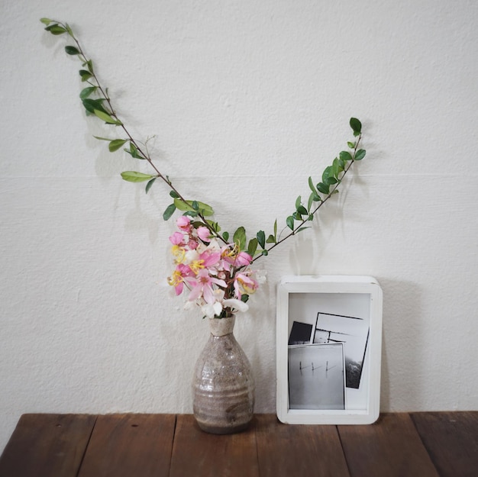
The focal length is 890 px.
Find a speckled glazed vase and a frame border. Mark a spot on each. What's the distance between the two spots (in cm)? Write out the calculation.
Speckled glazed vase: pixel (223, 381), depth ≈ 101.0 cm
Frame border: pixel (372, 343), depth ≈ 103.9 cm
Gap in the image plane ≈ 17.8 cm
Depth gap = 103.9 − 101.0 = 2.9 cm
Total distance = √(gap in the image plane² + depth gap²) = √(17.8² + 2.9²) = 18.0 cm
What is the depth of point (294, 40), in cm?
101.0
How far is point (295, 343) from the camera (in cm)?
105.7
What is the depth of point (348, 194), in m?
1.041
